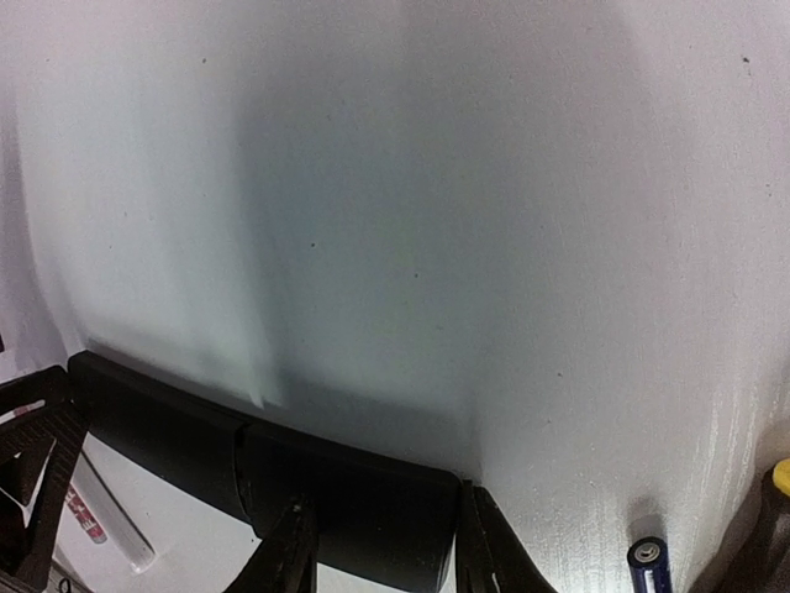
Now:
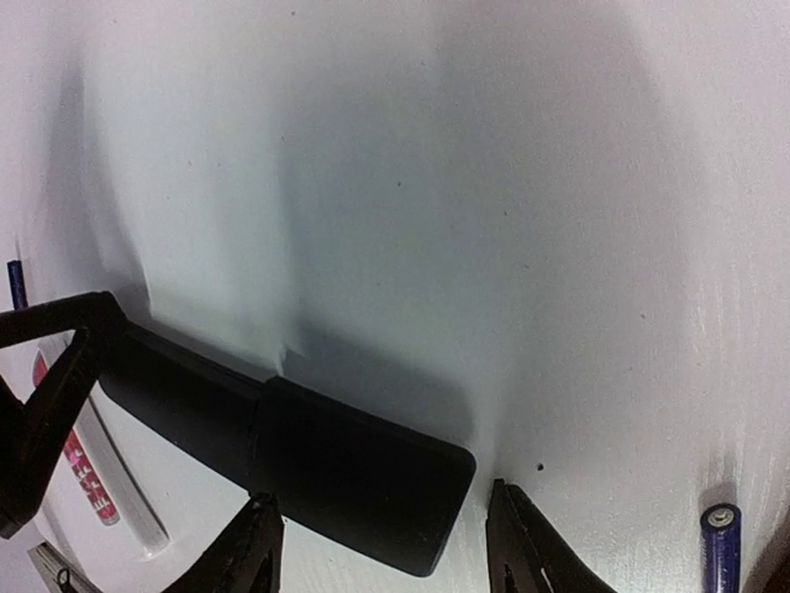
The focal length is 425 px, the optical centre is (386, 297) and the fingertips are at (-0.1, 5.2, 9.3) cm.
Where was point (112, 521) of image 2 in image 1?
[101, 540]
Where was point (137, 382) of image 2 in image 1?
[117, 419]
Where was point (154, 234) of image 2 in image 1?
[103, 279]
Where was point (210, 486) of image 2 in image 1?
[192, 510]
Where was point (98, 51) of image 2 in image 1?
[31, 97]
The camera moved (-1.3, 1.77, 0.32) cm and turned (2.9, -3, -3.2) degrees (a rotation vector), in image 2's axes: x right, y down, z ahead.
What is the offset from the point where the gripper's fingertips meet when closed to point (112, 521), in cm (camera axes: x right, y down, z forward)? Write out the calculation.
Match in image 1: (101, 540)
Lens distortion: too large to triangulate
Depth by eye ≈ 17.6 cm
Right of the camera ≈ -14.9 cm
Down from the camera ≈ 12.2 cm
Offset = (right, down, depth) − fingertips = (-14.9, 12.2, 17.6) − (-0.1, 5.2, 9.3) = (-14.8, 7.0, 8.3) cm
If I closed now, would that point be between the fingertips? no
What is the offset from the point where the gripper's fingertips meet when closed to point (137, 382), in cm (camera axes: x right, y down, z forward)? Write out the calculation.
Match in image 1: (117, 419)
Lens distortion: too large to triangulate
Depth by eye ≈ 13.1 cm
Right of the camera ≈ -8.8 cm
Down from the camera ≈ 3.0 cm
Offset = (right, down, depth) − fingertips = (-8.8, 3.0, 13.1) − (-0.1, 5.2, 9.3) = (-8.7, -2.2, 3.8) cm
If I closed now, would that point be between the fingertips? no
